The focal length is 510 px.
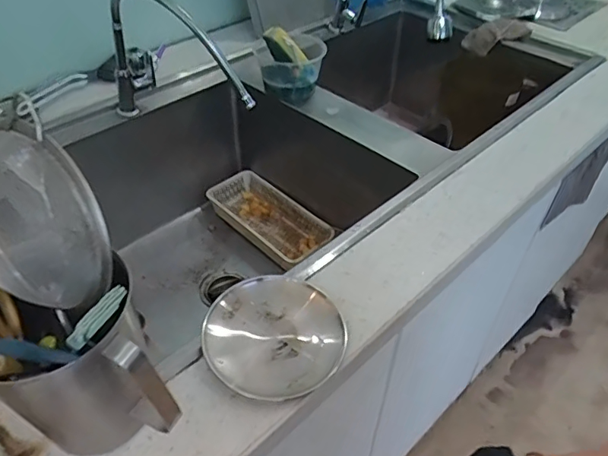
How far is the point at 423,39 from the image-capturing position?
1.024 meters

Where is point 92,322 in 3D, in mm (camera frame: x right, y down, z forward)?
(-143, 64, 345)

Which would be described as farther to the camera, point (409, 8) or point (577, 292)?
point (577, 292)

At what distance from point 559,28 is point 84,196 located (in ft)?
3.675

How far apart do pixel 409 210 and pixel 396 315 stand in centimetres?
17.8

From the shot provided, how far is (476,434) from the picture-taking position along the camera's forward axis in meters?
1.306

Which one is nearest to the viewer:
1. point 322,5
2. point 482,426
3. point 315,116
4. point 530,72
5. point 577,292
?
point 315,116

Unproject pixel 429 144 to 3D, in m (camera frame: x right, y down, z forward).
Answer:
(0.209, -0.140, 0.854)

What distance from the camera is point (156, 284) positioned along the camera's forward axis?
3.223 feet

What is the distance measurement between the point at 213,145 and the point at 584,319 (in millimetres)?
1126

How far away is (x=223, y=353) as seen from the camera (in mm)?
559

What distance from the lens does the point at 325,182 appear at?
42.57 inches

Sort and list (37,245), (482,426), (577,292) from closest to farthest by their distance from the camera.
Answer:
1. (37,245)
2. (482,426)
3. (577,292)

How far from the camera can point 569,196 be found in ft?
3.308

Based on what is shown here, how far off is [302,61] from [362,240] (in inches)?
16.99

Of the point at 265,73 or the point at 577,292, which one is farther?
the point at 577,292

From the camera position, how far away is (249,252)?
1.089m

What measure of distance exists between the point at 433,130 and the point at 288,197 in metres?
0.361

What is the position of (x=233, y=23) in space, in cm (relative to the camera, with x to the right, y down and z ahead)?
(-15.6, -45.4, 113.8)

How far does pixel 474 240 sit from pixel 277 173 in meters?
0.547

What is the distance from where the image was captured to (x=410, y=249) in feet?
2.270

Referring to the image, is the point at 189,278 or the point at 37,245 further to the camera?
the point at 189,278

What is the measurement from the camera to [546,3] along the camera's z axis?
1.178m
